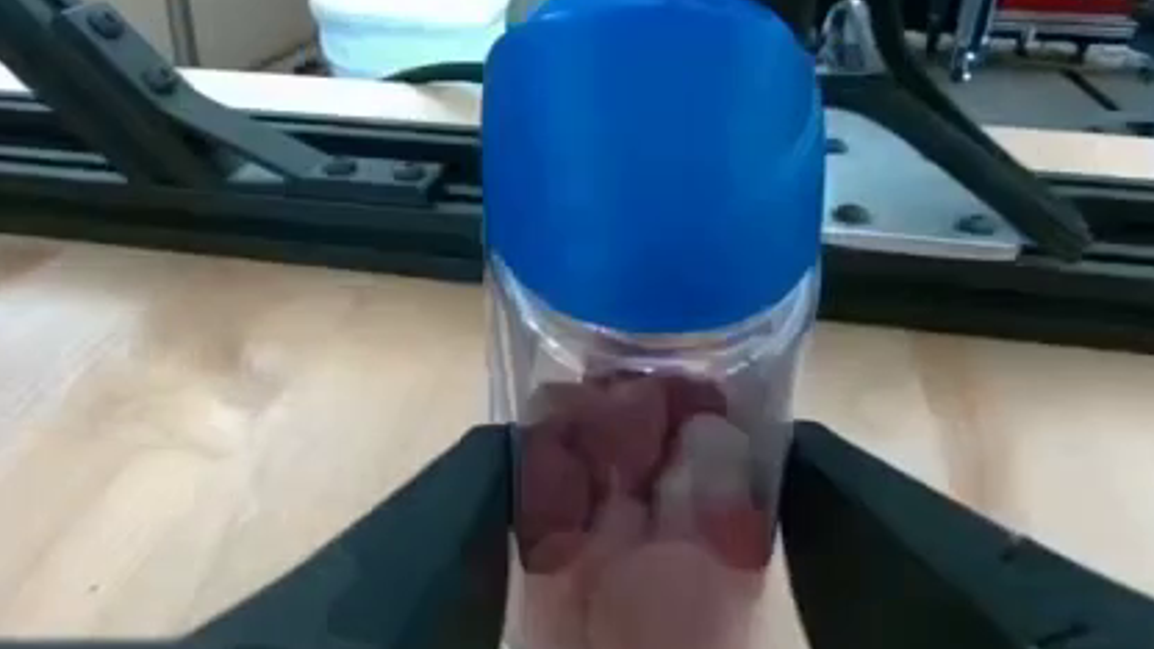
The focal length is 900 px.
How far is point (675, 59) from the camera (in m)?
0.080
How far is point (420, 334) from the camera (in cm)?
21.7
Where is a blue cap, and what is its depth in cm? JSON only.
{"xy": [650, 101], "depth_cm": 8.1}
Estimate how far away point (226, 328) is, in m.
0.218
